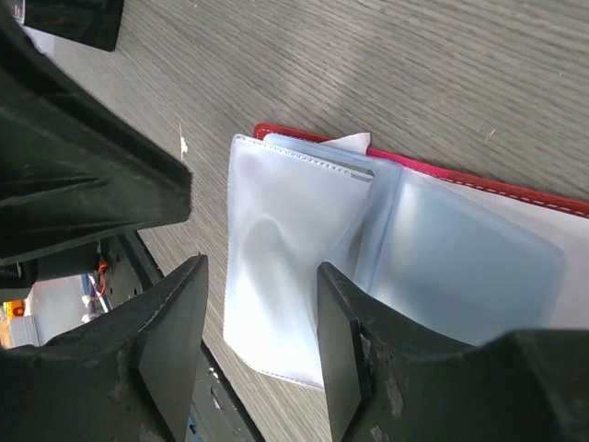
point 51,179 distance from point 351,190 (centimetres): 10.5
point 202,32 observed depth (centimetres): 22.6
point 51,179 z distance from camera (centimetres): 13.5
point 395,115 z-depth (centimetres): 14.6
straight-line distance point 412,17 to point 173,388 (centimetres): 13.7
